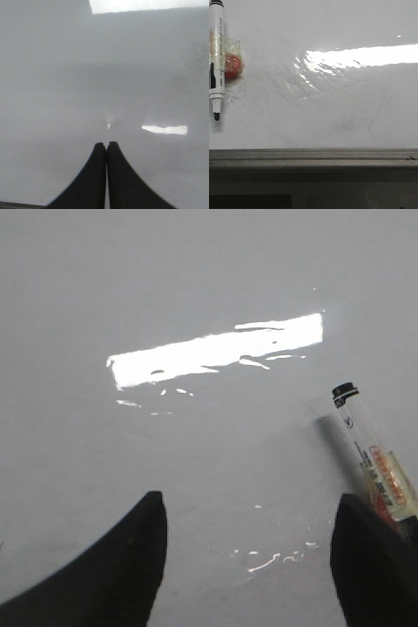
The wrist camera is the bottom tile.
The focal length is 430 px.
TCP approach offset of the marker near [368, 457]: 11.2 centimetres
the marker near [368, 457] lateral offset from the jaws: Right by 6.7 centimetres
